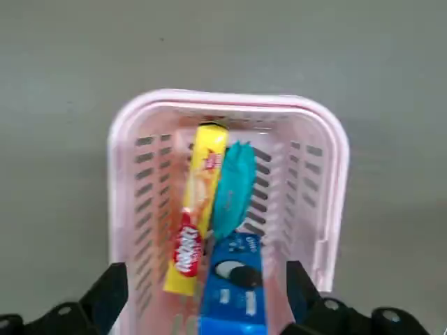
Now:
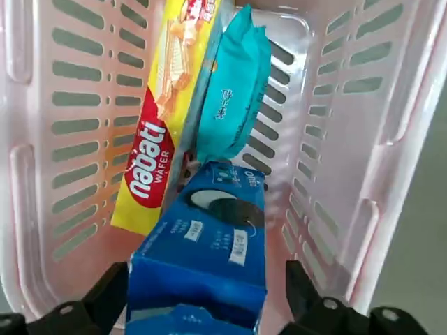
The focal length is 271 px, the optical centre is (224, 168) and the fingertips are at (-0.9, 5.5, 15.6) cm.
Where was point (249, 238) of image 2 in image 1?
[256, 296]
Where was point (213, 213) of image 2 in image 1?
[232, 281]
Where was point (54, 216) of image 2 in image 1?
[136, 293]
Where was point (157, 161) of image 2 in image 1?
[193, 249]
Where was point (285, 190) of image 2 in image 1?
[276, 247]
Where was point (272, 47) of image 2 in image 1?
[256, 151]
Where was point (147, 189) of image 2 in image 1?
[187, 266]
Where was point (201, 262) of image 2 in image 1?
[233, 316]
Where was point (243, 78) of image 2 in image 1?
[239, 184]
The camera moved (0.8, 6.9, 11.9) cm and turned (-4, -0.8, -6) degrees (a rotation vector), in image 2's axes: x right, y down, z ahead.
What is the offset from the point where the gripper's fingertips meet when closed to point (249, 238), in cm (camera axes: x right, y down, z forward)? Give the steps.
In image 1: (256, 296)
Lens distortion: small
Without the rotation = (256, 296) rotated by (4, 0.8, 6) degrees = (247, 276)
Disparity in y = 276 - 238 = 38 px
Pixels from centre = 276 - 168 = 108 px
Depth = (focal length * move down - pixels from centre * move ahead) / disparity = (271 * 6.9 - 108 * 11.9) / 38 = (1869.9 - 1285.2) / 38 = 584.7 / 38 = 15.4 cm
Right of the camera = (x - centre x) * depth / focal length = (249 - 224) * 15.4 / 271 = 1.4 cm
Down from the camera = (y - centre y) * depth / focal length = (238 - 168) * 15.4 / 271 = 4.0 cm
From the fingertips = (right, down, depth) - fingertips = (1.4, 4.0, 15.4) - (-0.9, 5.5, 15.6) = (2.3, -1.5, -0.2) cm
Is that point where the fingertips would close? maybe
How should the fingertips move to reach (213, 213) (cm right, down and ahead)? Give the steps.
In image 1: (232, 281)
Lens distortion: small
Without the rotation = (232, 281) rotated by (4, 0.8, 6) degrees = (225, 260)
Disparity in y = 260 - 213 = 47 px
Pixels from centre = 260 - 168 = 92 px
Depth = (focal length * move down - pixels from centre * move ahead) / disparity = (271 * 6.9 - 92 * 11.9) / 47 = (1869.9 - 1094.8) / 47 = 775.1 / 47 = 16.5 cm
Right of the camera = (x - centre x) * depth / focal length = (213 - 224) * 16.5 / 271 = -0.7 cm
Down from the camera = (y - centre y) * depth / focal length = (213 - 168) * 16.5 / 271 = 2.7 cm
From the fingertips = (right, down, depth) - fingertips = (-0.7, 2.7, 16.5) - (-0.9, 5.5, 15.6) = (0.2, -2.8, 0.9) cm
Is that point where the fingertips would close? no
